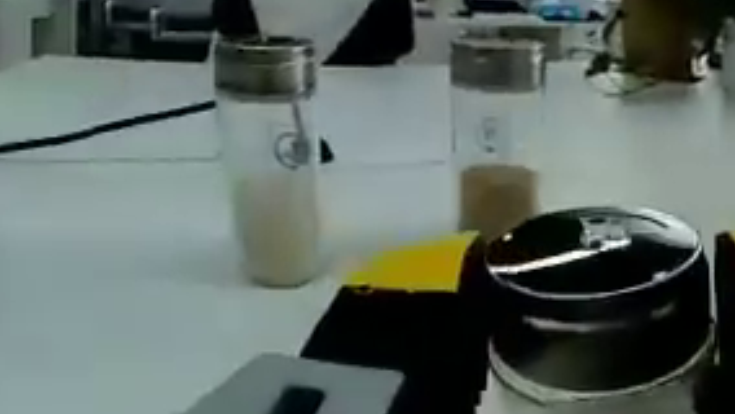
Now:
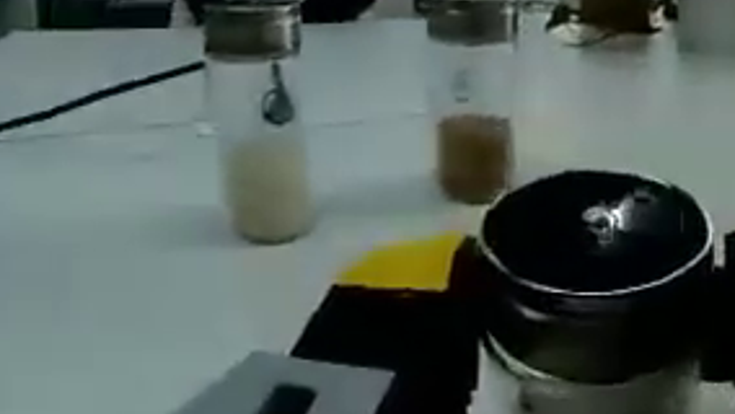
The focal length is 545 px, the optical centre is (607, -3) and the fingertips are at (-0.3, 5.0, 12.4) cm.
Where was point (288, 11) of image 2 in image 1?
[302, 51]
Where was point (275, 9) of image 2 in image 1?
[289, 48]
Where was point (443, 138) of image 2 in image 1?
[466, 187]
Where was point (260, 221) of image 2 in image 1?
[268, 263]
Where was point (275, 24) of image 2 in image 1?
[288, 64]
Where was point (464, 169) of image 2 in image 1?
[486, 219]
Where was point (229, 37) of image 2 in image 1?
[239, 75]
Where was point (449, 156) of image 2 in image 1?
[470, 205]
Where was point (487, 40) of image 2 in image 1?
[511, 87]
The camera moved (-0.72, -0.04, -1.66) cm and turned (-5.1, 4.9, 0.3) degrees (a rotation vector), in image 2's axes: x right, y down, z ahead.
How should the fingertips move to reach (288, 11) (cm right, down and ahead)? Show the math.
In image 1: (302, 51)
Lens distortion: too large to triangulate
Depth ≈ 23.2 cm
Right of the camera ≈ -15.5 cm
Down from the camera ≈ 0.7 cm
From the fingertips = (right, down, depth) - fingertips = (-15.5, 0.7, 23.2) - (-0.3, 5.0, 12.4) = (-15.2, -4.3, 10.8) cm
Is that point where the fingertips would close? no
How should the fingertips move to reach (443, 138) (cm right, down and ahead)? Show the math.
In image 1: (466, 187)
Lens distortion: significant, but it mostly cancels in the depth
With the camera's turn undone = (466, 187) rotated by (5.1, -4.9, -0.3) degrees = (420, 139)
Shift in x = 420 - 443 = -23 px
Pixels from centre = 420 - 607 = -187 px
Depth = (focal length * move right - pixels from centre * move ahead) / shift = (545 * (-0.72) - (-187) * (-1.66)) / (-23) = (-392.4 - 310.42) / (-23) = -702.82 / (-23) = 30.6 cm
Right of the camera ≈ -9.7 cm
Down from the camera ≈ 8.3 cm
From the fingertips = (right, down, depth) - fingertips = (-9.7, 8.3, 30.6) - (-0.3, 5.0, 12.4) = (-9.4, 3.3, 18.2) cm
Is that point where the fingertips would close? no
